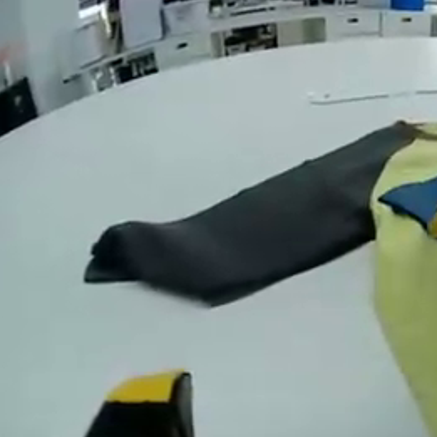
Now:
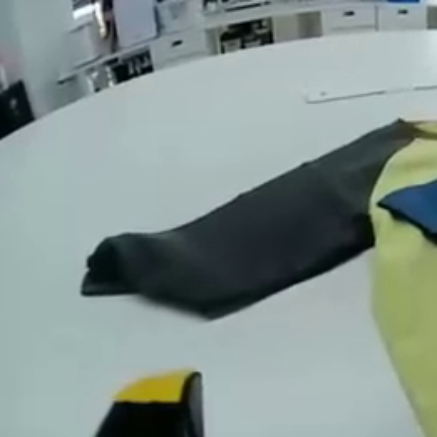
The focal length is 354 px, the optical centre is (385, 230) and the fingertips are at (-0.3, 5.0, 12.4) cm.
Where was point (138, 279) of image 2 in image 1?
[141, 266]
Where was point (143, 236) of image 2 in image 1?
[146, 226]
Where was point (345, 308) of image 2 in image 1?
[346, 298]
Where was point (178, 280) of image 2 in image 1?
[181, 268]
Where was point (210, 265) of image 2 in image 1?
[213, 254]
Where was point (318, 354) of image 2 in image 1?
[319, 341]
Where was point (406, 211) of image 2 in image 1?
[406, 207]
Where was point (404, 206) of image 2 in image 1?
[404, 202]
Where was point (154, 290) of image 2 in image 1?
[157, 278]
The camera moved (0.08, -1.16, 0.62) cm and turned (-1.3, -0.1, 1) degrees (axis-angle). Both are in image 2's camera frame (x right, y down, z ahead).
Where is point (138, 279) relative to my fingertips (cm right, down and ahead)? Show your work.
Same point in image 1: (141, 266)
Lens distortion: too large to triangulate
Depth ≈ 22.9 cm
Right of the camera ≈ -19.7 cm
Down from the camera ≈ 3.9 cm
From the fingertips = (right, down, depth) − fingertips = (-19.7, 3.9, 22.9) − (-0.3, 5.0, 12.4) = (-19.4, -1.1, 10.5) cm
Between the fingers? no
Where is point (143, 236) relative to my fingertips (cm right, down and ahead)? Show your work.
Same point in image 1: (146, 226)
Lens distortion: too large to triangulate
Depth ≈ 24.8 cm
Right of the camera ≈ -20.6 cm
Down from the camera ≈ 0.6 cm
From the fingertips = (right, down, depth) − fingertips = (-20.6, 0.6, 24.8) − (-0.3, 5.0, 12.4) = (-20.3, -4.4, 12.4) cm
Between the fingers? no
